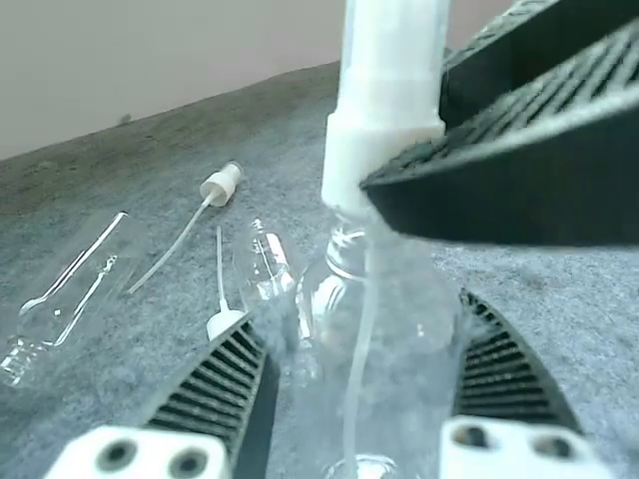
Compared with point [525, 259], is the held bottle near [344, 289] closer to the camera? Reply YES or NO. YES
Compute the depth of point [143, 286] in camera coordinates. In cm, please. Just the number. 28.6
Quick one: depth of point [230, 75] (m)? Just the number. 0.521
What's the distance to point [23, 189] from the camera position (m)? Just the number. 0.369
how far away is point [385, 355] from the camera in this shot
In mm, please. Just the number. 104
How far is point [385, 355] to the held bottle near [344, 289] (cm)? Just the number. 1.8
